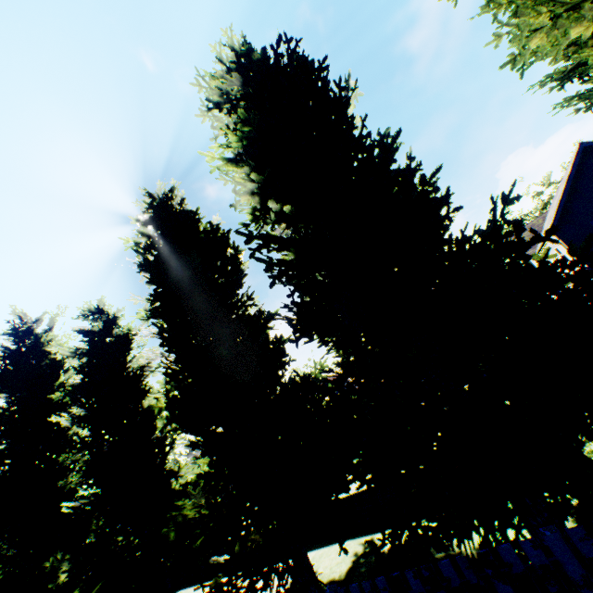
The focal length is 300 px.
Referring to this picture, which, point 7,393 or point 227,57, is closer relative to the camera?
point 227,57

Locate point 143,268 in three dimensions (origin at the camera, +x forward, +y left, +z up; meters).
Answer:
(9.30, 4.81, 0.89)

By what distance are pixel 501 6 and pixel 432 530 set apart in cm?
893

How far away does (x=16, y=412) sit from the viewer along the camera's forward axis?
1147 cm

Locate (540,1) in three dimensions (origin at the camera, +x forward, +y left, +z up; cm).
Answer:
(487, -401, 485)

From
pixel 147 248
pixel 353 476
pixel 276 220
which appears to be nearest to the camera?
pixel 353 476

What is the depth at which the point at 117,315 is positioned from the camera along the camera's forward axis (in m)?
12.2

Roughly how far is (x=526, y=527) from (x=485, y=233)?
4.12 meters

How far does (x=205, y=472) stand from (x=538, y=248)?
34182mm

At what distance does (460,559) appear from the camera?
285 cm

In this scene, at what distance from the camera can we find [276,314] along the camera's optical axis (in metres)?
5.74

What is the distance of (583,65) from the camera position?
5898 millimetres

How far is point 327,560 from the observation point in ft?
24.4

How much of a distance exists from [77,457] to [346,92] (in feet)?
42.7

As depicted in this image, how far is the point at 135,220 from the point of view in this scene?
908 cm

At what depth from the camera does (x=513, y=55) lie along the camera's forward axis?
6949 mm

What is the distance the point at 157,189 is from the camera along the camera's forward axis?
407 inches

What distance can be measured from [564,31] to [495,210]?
207 inches

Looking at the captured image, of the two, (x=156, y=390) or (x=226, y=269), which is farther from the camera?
(x=156, y=390)

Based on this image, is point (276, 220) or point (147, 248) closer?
point (276, 220)

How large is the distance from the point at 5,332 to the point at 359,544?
1730 cm

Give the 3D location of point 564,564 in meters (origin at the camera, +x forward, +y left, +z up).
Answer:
(2.48, -2.24, -2.24)

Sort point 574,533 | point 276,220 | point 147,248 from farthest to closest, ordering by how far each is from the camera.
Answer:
point 147,248, point 276,220, point 574,533
